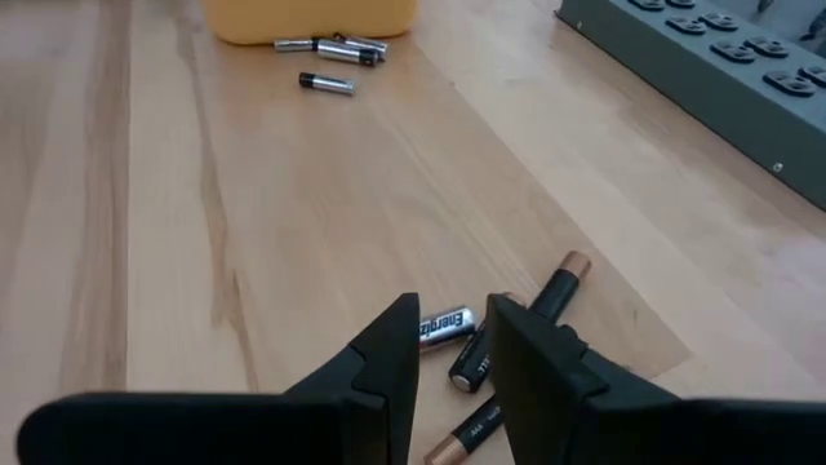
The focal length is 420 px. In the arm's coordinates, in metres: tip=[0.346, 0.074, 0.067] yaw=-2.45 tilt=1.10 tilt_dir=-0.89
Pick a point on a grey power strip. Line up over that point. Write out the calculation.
Grey power strip: pixel (741, 78)
Where the gripper would land: (438, 412)
Offset right in the picture ≈ 0.230 m
Offset up in the picture ≈ 0.230 m
Picture right, in the arm's axes = (cos(yaw), sin(yaw)) = (cos(-2.45), sin(-2.45)) = (-0.770, -0.638)
Picture up, in the arm's axes = (-sin(yaw), cos(yaw)) = (0.638, -0.770)
Move = offset right × picture right + offset up × picture up = 0.230 × (-0.770, -0.638) + 0.230 × (0.638, -0.770) = (-0.030, -0.324) m
Target = tip + move = (0.346, 0.074) + (-0.030, -0.324) = (0.316, -0.250) m
Distance to move = √((-0.030)² + (-0.324)²) = 0.325 m
Lined up to begin with (within 0.02 m)? 0.325 ≥ 0.02, so no
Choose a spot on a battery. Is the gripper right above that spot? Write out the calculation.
Battery: pixel (333, 51)
Where the gripper would land: (438, 412)
Offset right in the picture ≈ -0.077 m
Offset up in the picture ≈ 0.286 m
Picture right, in the arm's axes = (cos(yaw), sin(yaw)) = (cos(-2.45), sin(-2.45)) = (-0.770, -0.638)
Picture up, in the arm's axes = (-sin(yaw), cos(yaw)) = (0.638, -0.770)
Move = offset right × picture right + offset up × picture up = -0.077 × (-0.770, -0.638) + 0.286 × (0.638, -0.770) = (0.242, -0.171) m
Target = tip + move = (0.346, 0.074) + (0.242, -0.171) = (0.588, -0.097) m
Distance to move = √(0.242² + (-0.171)²) = 0.296 m
Lined up (within 0.02 m)? 0.296 ≥ 0.02, so no
